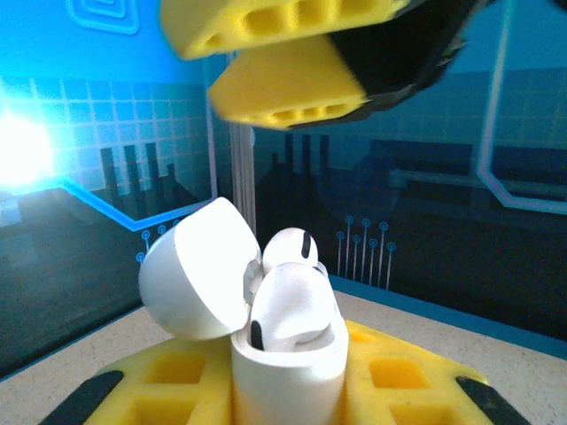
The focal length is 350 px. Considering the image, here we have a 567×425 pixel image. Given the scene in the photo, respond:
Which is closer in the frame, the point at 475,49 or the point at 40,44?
the point at 40,44

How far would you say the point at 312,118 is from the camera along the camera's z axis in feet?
0.509

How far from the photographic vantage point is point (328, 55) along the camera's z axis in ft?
0.462

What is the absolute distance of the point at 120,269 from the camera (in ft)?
2.053

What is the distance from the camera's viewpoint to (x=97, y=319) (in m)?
0.602

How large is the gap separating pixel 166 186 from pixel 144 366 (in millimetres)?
651

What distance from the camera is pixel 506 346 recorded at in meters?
0.522

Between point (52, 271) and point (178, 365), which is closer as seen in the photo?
point (178, 365)

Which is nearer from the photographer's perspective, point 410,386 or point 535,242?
point 410,386

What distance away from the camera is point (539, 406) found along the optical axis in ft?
1.374

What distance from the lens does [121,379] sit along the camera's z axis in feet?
0.200

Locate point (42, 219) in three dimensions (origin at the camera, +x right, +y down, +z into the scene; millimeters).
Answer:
(-358, 11, 508)

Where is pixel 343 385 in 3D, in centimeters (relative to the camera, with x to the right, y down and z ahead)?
(1.1, 3.1, 6.1)

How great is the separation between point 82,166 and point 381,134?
0.510 metres

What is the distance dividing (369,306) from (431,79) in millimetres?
546

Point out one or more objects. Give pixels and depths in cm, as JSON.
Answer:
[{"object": "white charging case", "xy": [288, 355], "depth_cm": 5.6}]

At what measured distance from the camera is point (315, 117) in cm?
15.5
